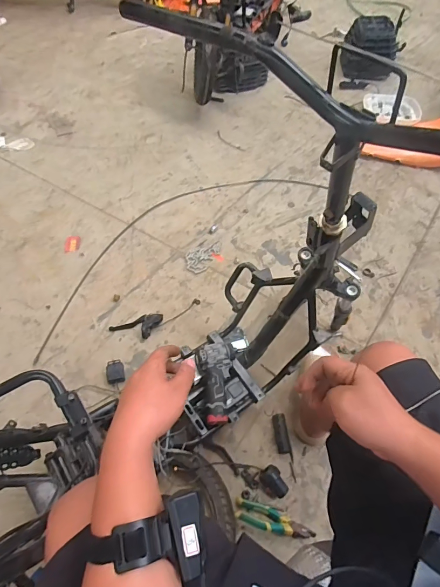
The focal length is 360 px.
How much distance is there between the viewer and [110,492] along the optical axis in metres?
0.344

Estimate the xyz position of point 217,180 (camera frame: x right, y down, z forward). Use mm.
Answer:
(-10, -479, 1511)

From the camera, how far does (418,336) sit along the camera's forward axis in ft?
3.739

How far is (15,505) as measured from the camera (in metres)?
0.865

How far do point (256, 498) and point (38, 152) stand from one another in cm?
161.5

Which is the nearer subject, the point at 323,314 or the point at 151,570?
the point at 151,570

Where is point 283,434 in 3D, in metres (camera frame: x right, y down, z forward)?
(0.168, 0.372, 0.944)

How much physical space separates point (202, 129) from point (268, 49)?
1443 mm

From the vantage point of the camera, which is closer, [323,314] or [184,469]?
[184,469]

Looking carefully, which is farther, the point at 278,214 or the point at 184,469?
the point at 278,214

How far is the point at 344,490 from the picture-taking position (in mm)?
500

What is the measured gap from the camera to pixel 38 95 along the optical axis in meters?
1.851

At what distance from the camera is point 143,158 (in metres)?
1.588

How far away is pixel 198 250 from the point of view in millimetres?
1320

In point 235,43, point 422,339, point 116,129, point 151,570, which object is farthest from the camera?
point 116,129

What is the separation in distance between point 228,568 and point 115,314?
875mm

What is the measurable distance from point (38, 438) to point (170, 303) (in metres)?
0.555

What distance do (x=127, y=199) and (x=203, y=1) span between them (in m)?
0.951

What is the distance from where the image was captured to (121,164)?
1570mm

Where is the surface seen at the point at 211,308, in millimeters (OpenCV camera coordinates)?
(-28, 51, 1181)

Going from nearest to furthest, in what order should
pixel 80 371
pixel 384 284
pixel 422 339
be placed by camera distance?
pixel 80 371 < pixel 422 339 < pixel 384 284

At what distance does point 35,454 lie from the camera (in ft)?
2.589

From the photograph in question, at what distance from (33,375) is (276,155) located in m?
1.504
